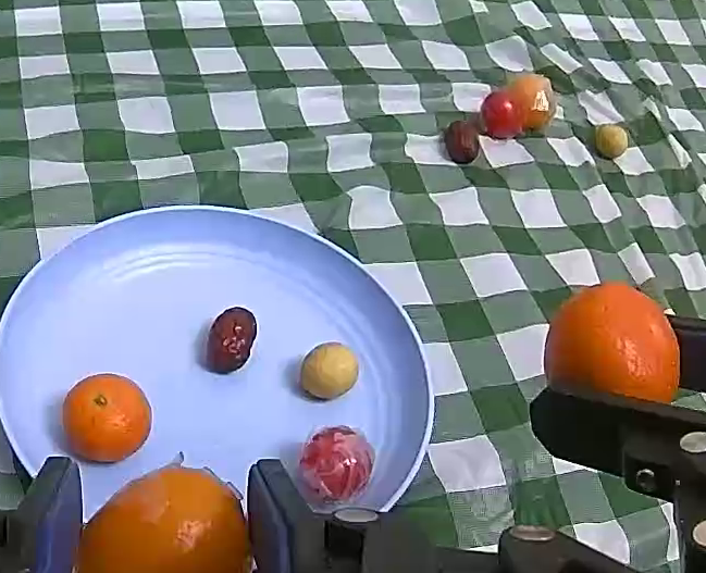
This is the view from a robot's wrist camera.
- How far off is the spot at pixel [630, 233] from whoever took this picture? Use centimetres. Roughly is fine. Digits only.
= 53
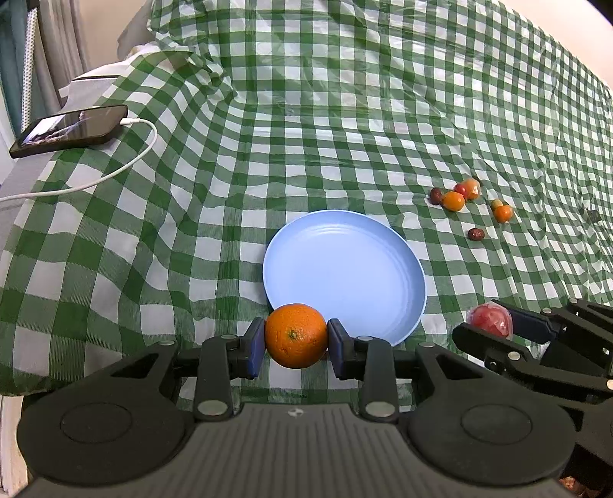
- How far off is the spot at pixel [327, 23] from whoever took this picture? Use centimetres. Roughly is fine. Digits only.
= 47
